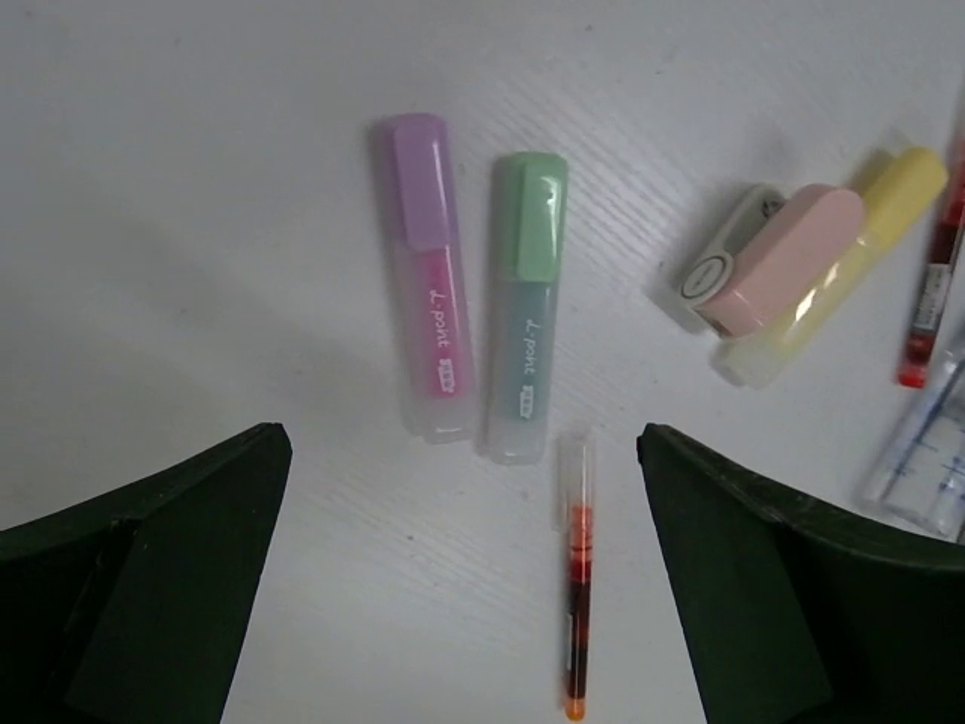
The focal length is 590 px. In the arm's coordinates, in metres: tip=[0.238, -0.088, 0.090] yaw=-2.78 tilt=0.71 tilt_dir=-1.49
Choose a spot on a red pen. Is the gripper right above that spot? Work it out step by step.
Red pen: pixel (932, 293)
Spot straight below the gripper: (423, 370)
Gap right in the picture ≈ 0.234 m
Gap up in the picture ≈ 0.024 m
Picture right, in the arm's axes = (cos(yaw), sin(yaw)) = (cos(-2.78), sin(-2.78)) = (-0.935, -0.354)
Picture up, in the arm's axes = (-sin(yaw), cos(yaw)) = (0.354, -0.935)
Move = gap right × picture right + gap up × picture up = 0.234 × (-0.935, -0.354) + 0.024 × (0.354, -0.935) = (-0.210, -0.105) m
Goal = tip + move = (0.238, -0.088) + (-0.210, -0.105) = (0.028, -0.193) m
Length of the move = √((-0.210)² + (-0.105)²) = 0.235 m
Lined up (within 0.02 m)? 0.235 ≥ 0.02, so no
